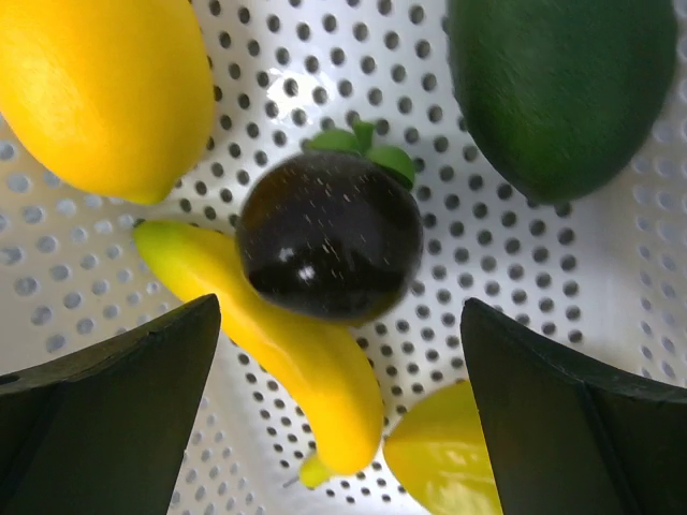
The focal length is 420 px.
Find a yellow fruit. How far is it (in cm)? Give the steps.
Location: (313, 356)
Edge pixels: (198, 229), (367, 464)
Size in pixels = sqrt((367 - 198)^2 + (464 - 229)^2) = 289 px
True size ≈ 13.0 cm
Depth = focal length * true size / size in pixels = 420 * 13.0 / 289 = 18.9 cm
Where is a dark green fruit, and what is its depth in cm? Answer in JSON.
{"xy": [561, 81], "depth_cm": 10.9}
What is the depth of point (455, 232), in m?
0.18
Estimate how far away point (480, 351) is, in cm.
12.5
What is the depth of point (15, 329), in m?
0.14
